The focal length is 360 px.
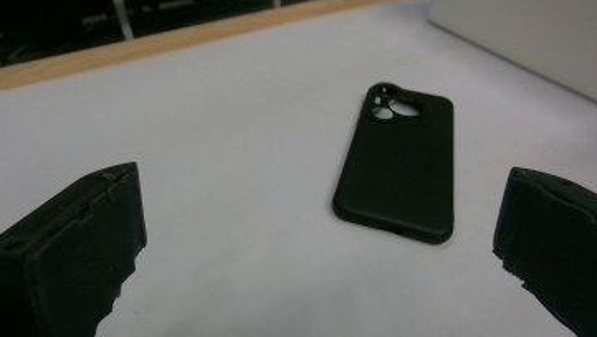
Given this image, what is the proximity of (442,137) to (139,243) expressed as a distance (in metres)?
0.260

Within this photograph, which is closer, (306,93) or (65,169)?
(65,169)

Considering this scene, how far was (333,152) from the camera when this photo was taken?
286 mm

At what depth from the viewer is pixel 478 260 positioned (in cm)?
22.2

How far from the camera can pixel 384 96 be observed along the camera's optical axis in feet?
1.074

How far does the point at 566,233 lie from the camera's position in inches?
2.87

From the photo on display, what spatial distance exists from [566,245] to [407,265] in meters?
0.151

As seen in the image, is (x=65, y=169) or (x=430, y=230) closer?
(x=430, y=230)

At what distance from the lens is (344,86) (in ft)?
1.164

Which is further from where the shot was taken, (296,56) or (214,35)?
(214,35)

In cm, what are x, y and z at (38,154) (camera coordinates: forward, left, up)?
(26.9, 20.1, 1.1)

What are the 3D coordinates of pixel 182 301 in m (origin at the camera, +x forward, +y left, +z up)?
(0.194, 0.063, -0.073)

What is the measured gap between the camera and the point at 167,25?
6.072 ft

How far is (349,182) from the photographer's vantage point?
251mm

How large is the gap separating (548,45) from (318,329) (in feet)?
1.175

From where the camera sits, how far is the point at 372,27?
458 mm

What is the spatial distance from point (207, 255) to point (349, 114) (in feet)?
0.584

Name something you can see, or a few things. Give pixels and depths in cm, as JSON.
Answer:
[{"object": "black phone case", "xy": [397, 166], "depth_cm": 26.4}]
